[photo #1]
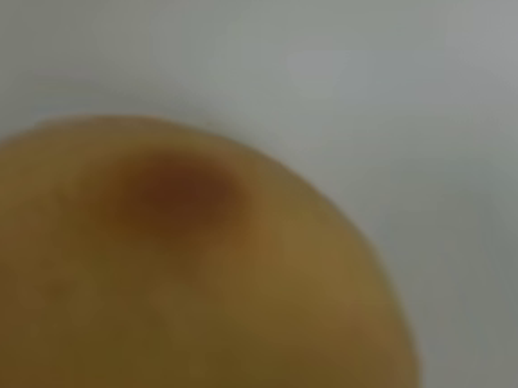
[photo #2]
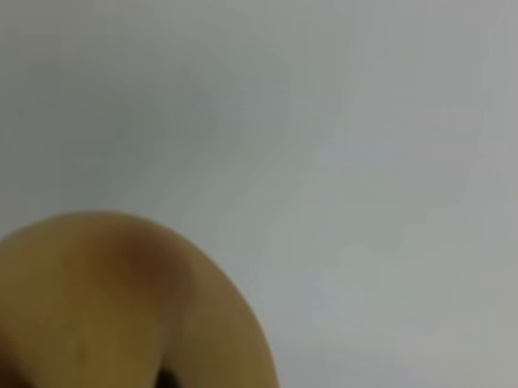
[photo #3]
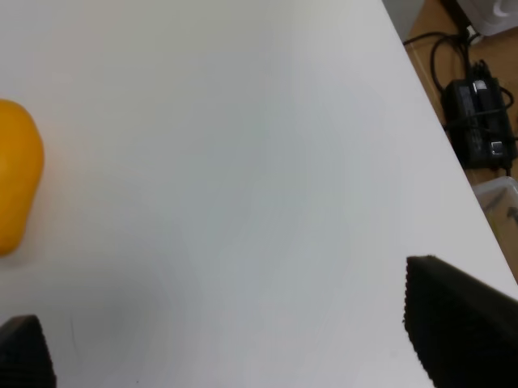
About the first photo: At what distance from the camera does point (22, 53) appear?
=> 0.182 metres.
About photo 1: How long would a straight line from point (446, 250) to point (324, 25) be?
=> 0.045 metres.
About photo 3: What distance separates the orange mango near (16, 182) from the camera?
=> 0.349 metres.
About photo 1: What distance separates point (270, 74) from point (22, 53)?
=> 0.040 metres.
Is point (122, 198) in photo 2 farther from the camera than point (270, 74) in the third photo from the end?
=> Yes.
